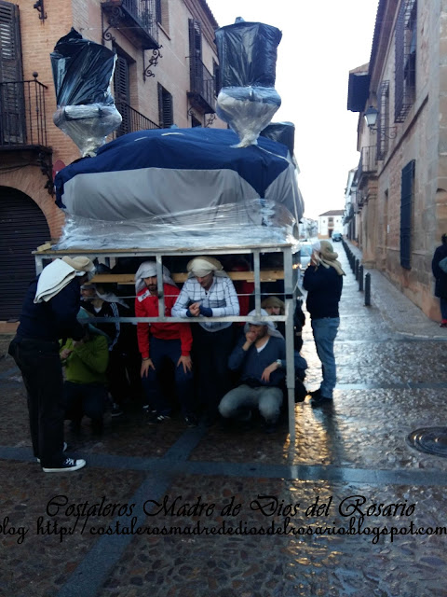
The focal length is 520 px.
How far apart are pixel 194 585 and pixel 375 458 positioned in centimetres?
200

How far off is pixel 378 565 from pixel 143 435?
8.56ft

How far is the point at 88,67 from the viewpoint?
5.91m

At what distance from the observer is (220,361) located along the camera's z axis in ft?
16.8

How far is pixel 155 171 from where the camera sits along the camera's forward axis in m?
5.05

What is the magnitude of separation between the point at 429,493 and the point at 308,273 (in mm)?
2554

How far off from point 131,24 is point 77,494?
11.9m

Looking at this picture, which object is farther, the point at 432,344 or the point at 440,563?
the point at 432,344

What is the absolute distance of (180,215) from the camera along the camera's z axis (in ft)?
16.8

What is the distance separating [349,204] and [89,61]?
180ft

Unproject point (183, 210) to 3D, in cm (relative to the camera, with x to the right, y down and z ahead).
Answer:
(-39, -86, 511)

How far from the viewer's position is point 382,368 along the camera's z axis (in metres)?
7.00

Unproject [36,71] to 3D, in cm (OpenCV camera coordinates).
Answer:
(-388, -472, 1088)

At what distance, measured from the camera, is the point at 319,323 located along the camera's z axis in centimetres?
549

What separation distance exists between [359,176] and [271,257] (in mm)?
23671

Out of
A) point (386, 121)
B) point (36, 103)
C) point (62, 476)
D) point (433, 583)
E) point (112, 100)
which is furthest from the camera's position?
point (386, 121)

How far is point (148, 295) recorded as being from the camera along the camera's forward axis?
5.04 m

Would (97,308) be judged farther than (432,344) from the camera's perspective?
No

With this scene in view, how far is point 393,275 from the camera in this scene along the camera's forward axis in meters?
17.2

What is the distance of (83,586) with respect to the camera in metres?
2.83

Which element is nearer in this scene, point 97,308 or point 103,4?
point 97,308

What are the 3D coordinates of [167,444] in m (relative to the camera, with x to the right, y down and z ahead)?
(-0.51, 1.31, 4.70)

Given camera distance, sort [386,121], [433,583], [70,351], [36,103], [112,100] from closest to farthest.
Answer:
[433,583]
[70,351]
[112,100]
[36,103]
[386,121]
